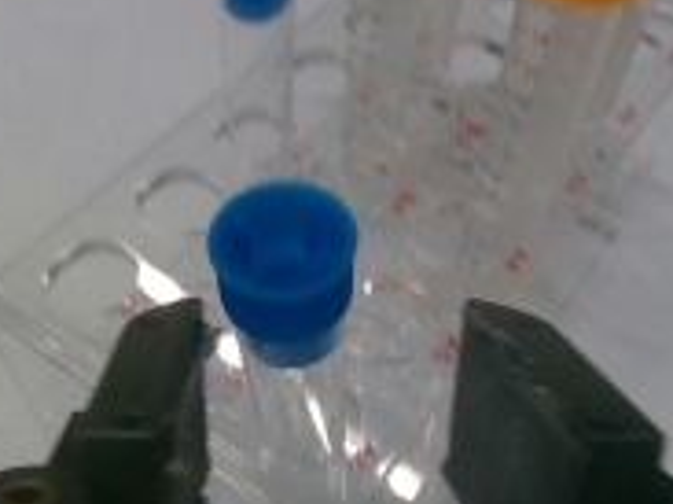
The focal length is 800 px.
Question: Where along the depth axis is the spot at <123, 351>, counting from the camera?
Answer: 3 inches

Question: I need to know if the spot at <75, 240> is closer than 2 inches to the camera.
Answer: no

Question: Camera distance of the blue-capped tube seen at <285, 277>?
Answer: 3 inches

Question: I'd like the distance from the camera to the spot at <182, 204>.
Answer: 6 inches

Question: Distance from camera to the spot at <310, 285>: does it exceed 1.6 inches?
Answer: yes

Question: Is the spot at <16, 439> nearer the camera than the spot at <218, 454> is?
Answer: no

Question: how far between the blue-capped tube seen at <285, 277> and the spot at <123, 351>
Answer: 1 inch

